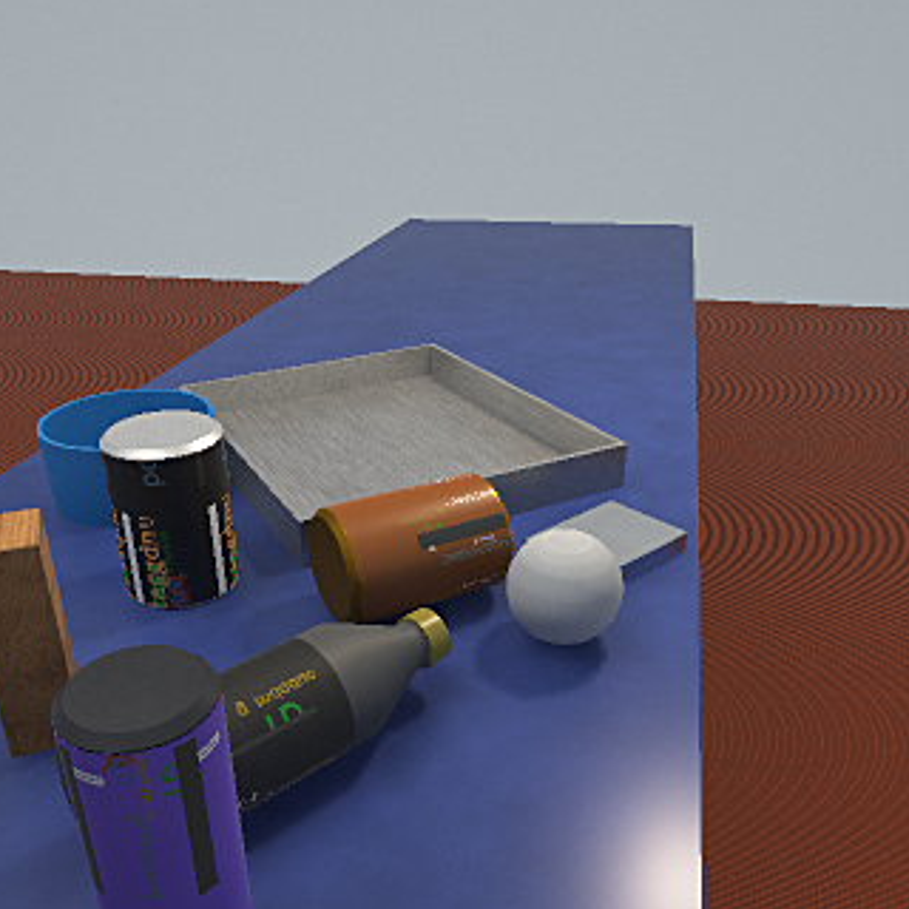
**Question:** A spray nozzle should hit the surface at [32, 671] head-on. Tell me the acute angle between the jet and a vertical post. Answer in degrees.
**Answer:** 90

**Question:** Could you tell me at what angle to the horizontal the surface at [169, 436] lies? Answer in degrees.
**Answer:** 1

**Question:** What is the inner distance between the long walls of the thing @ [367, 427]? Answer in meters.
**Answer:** 0.263

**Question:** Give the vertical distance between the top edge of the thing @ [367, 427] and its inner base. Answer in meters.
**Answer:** 0.032

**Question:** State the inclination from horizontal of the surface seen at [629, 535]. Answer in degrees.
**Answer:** 0

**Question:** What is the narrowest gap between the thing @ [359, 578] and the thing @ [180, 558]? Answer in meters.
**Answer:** 0.052

